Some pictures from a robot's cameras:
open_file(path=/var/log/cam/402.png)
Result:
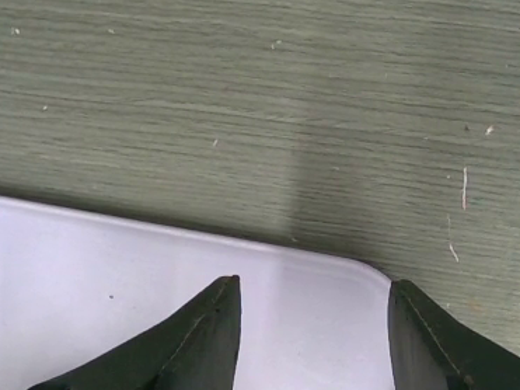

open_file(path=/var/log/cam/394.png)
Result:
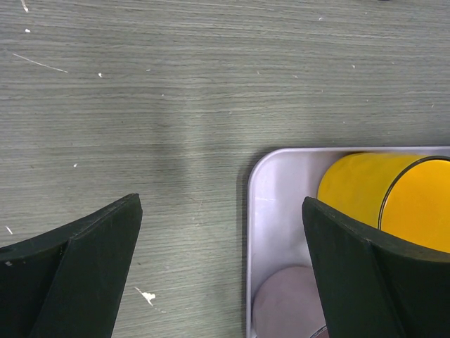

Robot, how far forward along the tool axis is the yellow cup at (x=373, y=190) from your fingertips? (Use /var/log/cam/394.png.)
2.9 centimetres
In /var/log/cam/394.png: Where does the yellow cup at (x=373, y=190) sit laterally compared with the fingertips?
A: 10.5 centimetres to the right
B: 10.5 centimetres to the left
A
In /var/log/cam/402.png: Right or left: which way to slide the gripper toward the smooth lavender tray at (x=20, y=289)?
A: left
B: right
A
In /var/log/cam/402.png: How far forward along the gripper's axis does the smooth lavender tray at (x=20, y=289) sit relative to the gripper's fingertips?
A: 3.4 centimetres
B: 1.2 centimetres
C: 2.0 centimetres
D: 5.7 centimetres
D
